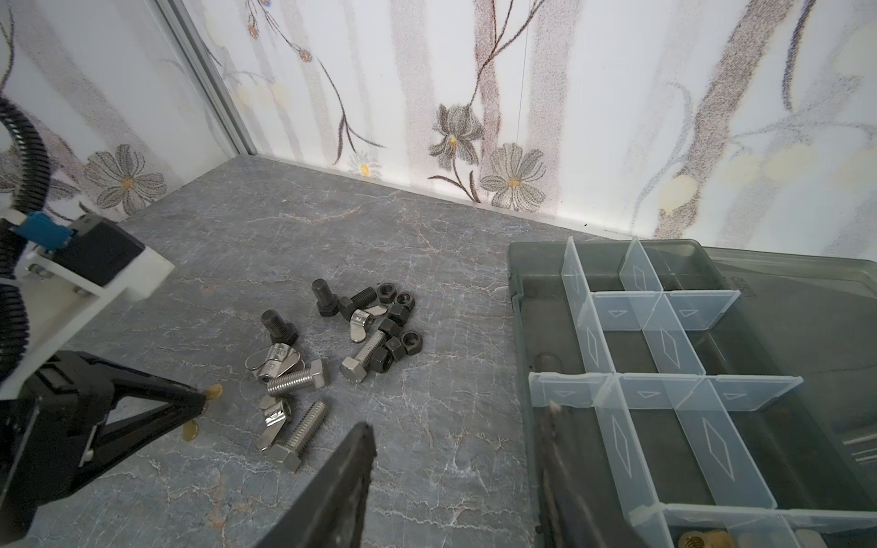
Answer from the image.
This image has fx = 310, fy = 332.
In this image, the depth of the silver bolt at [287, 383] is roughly 0.28 m.
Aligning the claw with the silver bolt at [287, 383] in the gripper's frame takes 0.14 m left and 0.13 m down.
